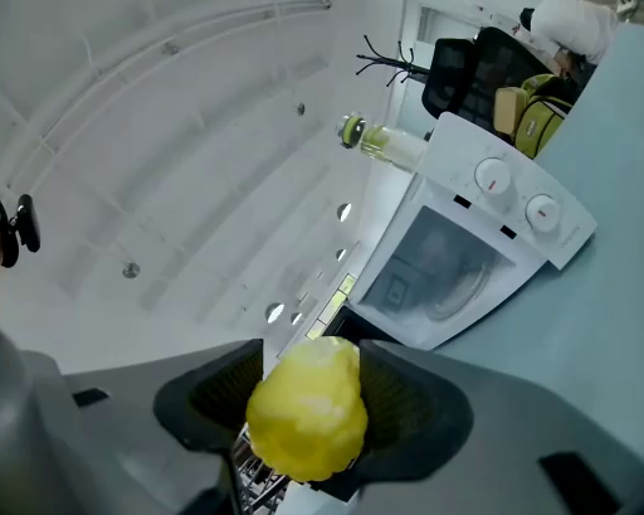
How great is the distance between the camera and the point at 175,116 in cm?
156.0

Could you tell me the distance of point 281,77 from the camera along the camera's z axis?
7.763ft

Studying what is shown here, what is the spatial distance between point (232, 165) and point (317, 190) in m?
2.87

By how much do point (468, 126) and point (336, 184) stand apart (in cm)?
597.8

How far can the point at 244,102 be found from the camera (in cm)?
219.7

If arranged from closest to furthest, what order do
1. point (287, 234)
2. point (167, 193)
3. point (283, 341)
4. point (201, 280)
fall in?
point (167, 193), point (201, 280), point (287, 234), point (283, 341)

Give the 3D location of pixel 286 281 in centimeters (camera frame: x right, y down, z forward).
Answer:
(-114.6, 77.5, 601.4)

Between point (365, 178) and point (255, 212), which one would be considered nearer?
point (255, 212)

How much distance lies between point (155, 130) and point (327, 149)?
160.15 inches

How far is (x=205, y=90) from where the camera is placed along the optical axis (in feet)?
5.37

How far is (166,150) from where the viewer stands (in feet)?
5.65

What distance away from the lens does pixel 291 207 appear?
15.501 ft

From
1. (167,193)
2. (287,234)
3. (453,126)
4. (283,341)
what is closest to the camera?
(453,126)

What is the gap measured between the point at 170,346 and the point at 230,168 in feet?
13.12

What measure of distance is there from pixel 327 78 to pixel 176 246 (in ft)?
14.63

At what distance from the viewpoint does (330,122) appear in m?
4.02

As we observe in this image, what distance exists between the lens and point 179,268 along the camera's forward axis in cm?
286.8

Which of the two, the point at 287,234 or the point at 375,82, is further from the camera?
the point at 287,234

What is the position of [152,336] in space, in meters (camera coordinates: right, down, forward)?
(-3.296, 1.618, 2.844)

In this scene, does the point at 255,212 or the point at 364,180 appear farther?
the point at 364,180

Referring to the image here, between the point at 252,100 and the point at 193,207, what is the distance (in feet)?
6.27

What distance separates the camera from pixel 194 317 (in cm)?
372.1

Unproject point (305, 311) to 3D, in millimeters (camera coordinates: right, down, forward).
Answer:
(-627, 2030, 6988)
